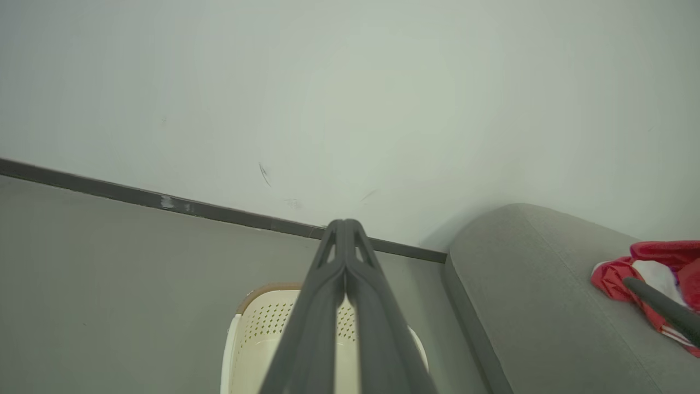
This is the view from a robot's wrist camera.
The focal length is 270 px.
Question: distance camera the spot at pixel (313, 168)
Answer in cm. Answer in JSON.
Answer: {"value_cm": 58.1}

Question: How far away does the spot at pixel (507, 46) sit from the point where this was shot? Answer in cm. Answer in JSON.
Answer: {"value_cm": 44.5}

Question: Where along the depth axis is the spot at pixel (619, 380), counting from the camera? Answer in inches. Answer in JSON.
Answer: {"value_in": 14.1}

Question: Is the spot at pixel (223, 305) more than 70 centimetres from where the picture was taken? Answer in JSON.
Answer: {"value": false}

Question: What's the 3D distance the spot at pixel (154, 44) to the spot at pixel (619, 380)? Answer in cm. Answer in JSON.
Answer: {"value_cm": 85.8}

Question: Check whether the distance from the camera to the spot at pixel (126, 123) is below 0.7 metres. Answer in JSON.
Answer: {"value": true}

